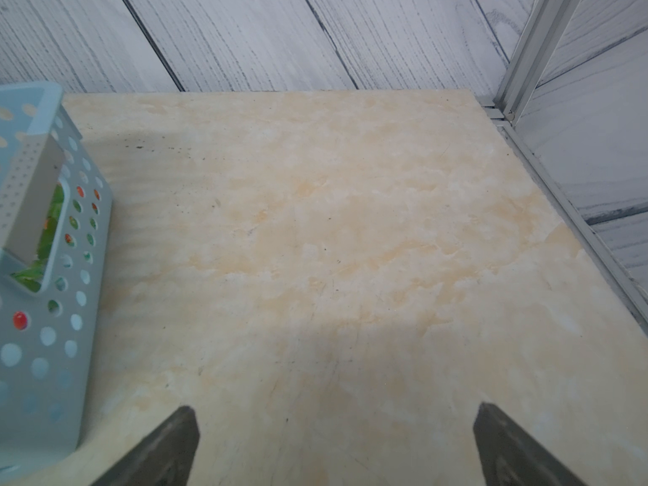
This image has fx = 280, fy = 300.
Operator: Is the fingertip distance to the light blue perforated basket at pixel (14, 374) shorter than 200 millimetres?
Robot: Yep
